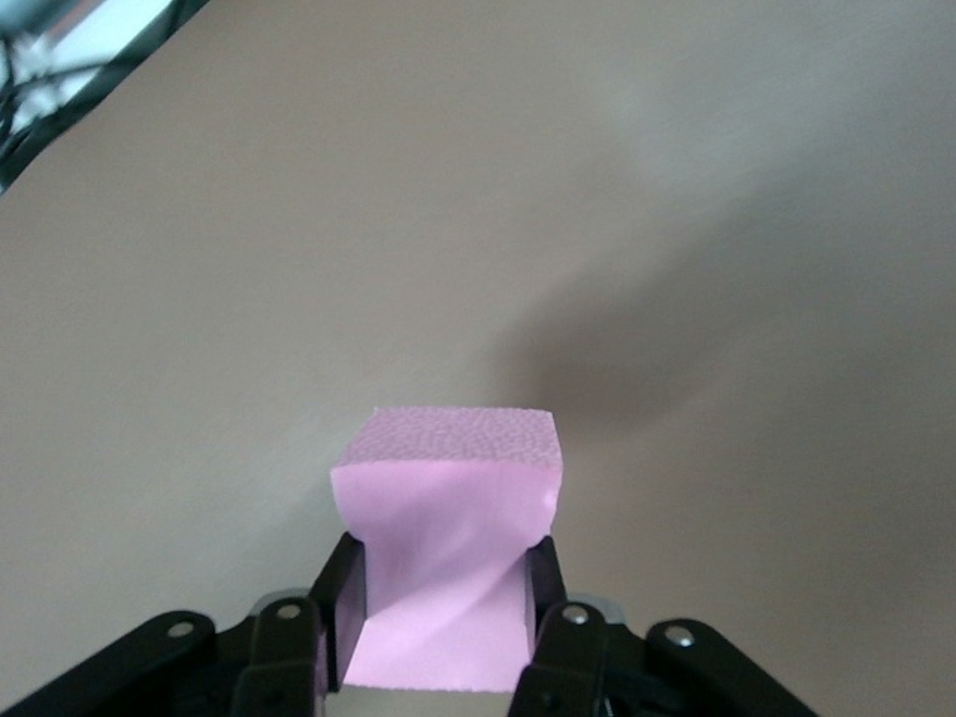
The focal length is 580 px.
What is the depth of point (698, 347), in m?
0.305
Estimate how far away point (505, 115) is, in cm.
30.4
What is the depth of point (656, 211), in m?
0.302
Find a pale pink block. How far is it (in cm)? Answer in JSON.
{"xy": [445, 492], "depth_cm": 13.8}
